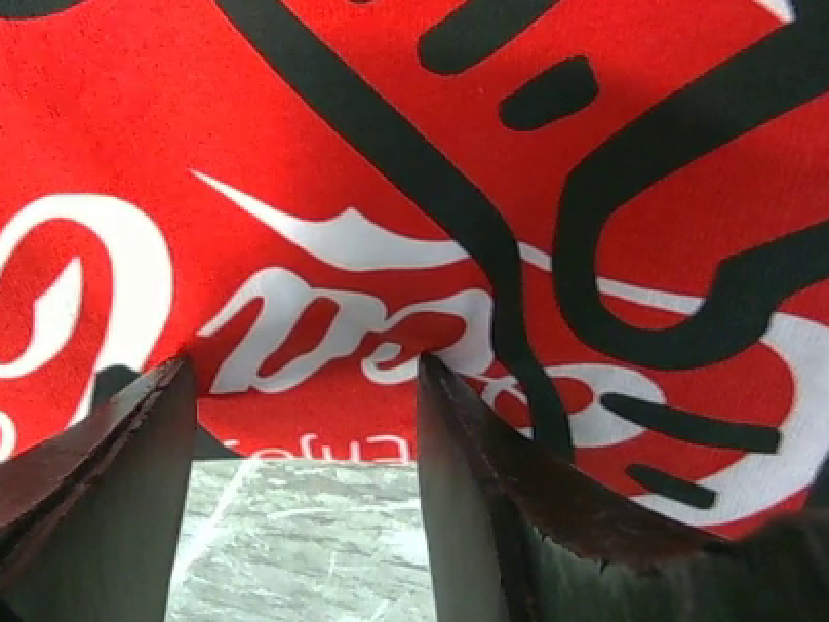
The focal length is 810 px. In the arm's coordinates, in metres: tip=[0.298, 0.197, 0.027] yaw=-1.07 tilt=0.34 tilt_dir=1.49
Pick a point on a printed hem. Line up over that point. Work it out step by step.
Printed hem: at (314, 440)
Spot straight below the gripper: (301, 375)
Error right in the picture ~ 0.005 m
Error up in the picture ~ -0.010 m
Picture right, in the arm's axes = (cos(yaw), sin(yaw)) = (cos(-1.07), sin(-1.07)) = (0.480, -0.877)
Picture up, in the arm's axes = (-sin(yaw), cos(yaw)) = (0.877, 0.480)
Move = error right * picture right + error up * picture up = 0.005 * (0.480, -0.877) + (-0.010) * (0.877, 0.480) = (-0.006, -0.009) m
New position = tip + move = (0.298, 0.197) + (-0.006, -0.009) = (0.292, 0.188) m
Length of the move = sqrt((-0.006)**2 + (-0.009)**2) = 0.011 m
Lined up before the move (within 0.02 m)? 0.011 < 0.02, so yes
